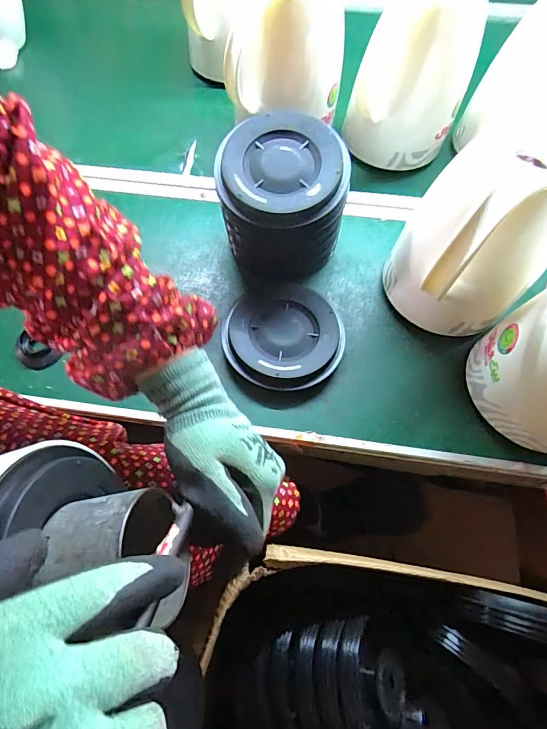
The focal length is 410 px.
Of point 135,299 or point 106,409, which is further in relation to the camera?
point 106,409

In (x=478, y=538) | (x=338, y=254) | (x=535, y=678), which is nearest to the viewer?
(x=535, y=678)

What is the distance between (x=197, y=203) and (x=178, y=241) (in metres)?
0.069

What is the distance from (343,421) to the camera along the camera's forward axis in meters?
0.474

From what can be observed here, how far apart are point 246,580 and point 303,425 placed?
174 millimetres

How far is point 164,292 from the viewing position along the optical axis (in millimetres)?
298

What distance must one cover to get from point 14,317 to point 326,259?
0.415 meters

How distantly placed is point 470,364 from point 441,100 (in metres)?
0.385

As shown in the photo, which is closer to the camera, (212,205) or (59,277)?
(59,277)

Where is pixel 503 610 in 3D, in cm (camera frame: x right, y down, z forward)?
(22.0, 23.8, 41.5)

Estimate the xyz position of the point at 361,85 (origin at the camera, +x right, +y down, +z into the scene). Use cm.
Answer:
(11.6, -38.0, 58.1)

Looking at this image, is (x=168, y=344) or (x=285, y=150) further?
(x=285, y=150)

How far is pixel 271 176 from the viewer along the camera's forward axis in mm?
455

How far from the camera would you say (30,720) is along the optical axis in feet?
0.356

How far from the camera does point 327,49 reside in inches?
23.48

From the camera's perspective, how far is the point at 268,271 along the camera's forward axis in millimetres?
556

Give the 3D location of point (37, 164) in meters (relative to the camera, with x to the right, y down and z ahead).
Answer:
(-0.142, -0.120, 0.237)

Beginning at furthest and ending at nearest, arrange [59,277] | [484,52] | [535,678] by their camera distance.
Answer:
[484,52] > [535,678] > [59,277]

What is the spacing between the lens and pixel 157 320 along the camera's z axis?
284mm

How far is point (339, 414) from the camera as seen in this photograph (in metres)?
0.478

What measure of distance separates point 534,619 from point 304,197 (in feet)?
1.529

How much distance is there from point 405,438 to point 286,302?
0.210 metres

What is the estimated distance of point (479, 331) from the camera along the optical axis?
515mm
